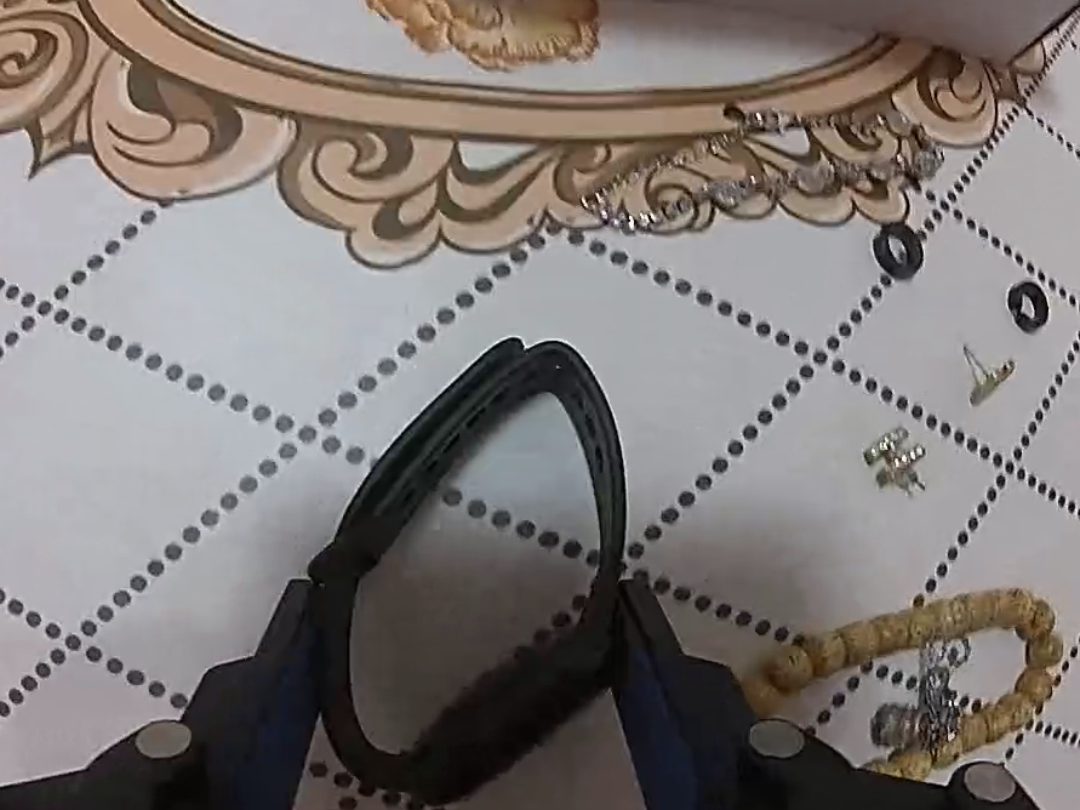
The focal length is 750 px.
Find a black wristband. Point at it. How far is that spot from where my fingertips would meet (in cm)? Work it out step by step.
Where the fingertips would meet: at (464, 596), depth ≈ 13.1 cm
Black wristband: at (516, 703), depth ≈ 12.3 cm
Ahead = object depth - fingertip depth = 12.3 - 13.1 = -0.8 cm
Right of the fingertips ≈ 0.9 cm
Down from the fingertips ≈ 1.8 cm
Straight-line distance = √(ahead² + right² + down²) = √((-0.8)² + 0.9² + 1.8²) = 2.2 cm
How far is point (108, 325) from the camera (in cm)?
13.5
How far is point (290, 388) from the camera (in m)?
0.136
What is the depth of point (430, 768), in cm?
12.1
